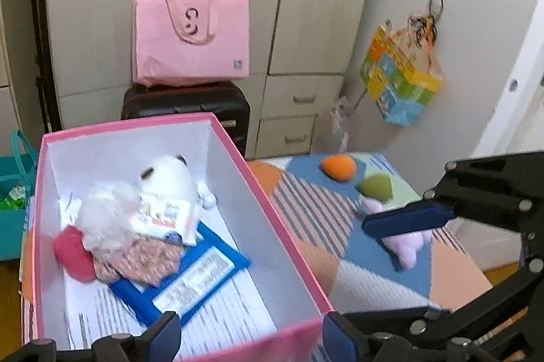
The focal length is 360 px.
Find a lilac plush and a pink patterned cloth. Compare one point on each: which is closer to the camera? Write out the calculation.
Lilac plush: pixel (406, 244), depth ≈ 42.3 cm
Pink patterned cloth: pixel (148, 260), depth ≈ 32.8 cm
Compare the depths: 32.8 < 42.3
Answer: pink patterned cloth
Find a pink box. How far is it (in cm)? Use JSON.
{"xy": [76, 158], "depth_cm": 38.1}
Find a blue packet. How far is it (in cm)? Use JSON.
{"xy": [207, 264], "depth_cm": 36.5}
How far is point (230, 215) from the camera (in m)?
0.417
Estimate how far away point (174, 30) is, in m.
0.838
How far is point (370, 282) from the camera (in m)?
0.414
